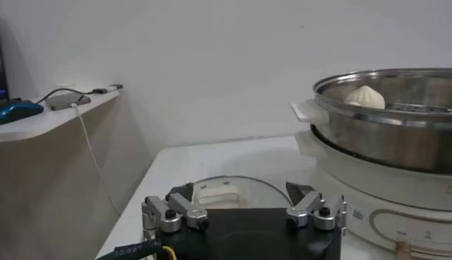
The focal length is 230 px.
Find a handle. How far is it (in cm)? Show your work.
Location: (311, 114)
Edge pixels: (294, 112), (327, 112)
Size in the image = 327 − 294 = 33 px
Actual size ≈ 5.3 cm
Depth = focal length × actual size / size in the image = 230 × 5.3 / 33 = 36.9 cm
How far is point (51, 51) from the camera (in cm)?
68.7
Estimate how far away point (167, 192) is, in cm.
53.8
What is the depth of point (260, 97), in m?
0.721
